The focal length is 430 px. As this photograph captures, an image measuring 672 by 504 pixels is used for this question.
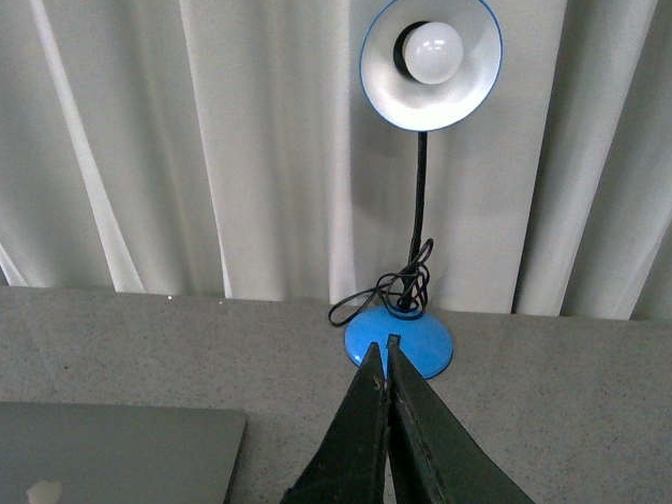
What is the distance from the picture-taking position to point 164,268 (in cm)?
62.9

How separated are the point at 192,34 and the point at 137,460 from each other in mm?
429

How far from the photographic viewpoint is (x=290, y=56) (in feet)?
1.633

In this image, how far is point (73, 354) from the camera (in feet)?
1.723

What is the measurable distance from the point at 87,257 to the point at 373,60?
535 mm

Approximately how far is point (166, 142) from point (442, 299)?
0.436 meters

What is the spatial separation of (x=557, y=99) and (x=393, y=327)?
327mm

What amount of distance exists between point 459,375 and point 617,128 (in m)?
0.347

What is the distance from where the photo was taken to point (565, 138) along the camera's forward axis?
1.612 feet

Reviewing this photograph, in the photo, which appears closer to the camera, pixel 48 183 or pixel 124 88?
pixel 124 88

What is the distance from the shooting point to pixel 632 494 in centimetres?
37.7

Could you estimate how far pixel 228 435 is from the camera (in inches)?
16.25

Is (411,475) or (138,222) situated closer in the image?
(411,475)

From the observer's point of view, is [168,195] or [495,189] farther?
[168,195]

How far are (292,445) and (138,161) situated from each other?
39.3 centimetres

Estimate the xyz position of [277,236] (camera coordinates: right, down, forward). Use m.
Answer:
(-0.081, -0.021, 0.589)

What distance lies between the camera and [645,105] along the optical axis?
47.6cm

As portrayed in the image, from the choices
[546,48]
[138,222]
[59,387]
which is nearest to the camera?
[546,48]

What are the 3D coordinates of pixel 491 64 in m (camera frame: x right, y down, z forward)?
(0.126, -0.152, 0.346)

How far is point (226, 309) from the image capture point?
61.0 cm

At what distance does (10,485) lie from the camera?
36.7cm

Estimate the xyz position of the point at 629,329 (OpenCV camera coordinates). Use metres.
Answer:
(0.403, 0.107, 0.577)

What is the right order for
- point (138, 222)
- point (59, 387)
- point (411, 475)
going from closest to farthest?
point (411, 475), point (59, 387), point (138, 222)
